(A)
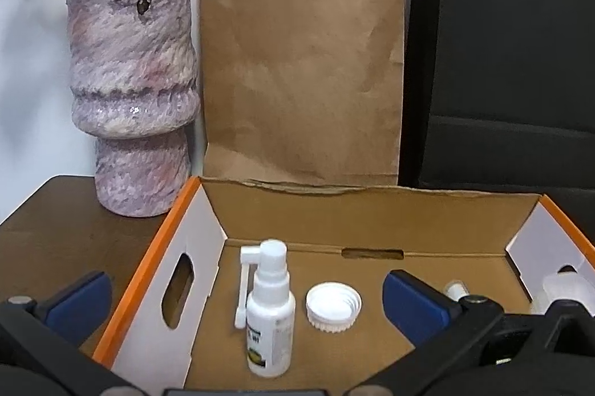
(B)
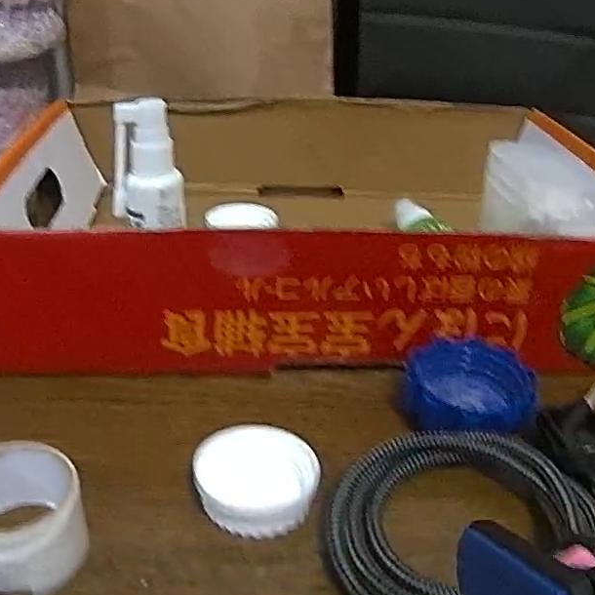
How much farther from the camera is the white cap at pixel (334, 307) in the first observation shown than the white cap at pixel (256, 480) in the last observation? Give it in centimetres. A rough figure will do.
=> 6
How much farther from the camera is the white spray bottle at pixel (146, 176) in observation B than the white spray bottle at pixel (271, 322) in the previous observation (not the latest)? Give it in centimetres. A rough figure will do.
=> 12
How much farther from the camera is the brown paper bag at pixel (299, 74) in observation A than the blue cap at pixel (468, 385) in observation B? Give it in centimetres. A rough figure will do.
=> 12
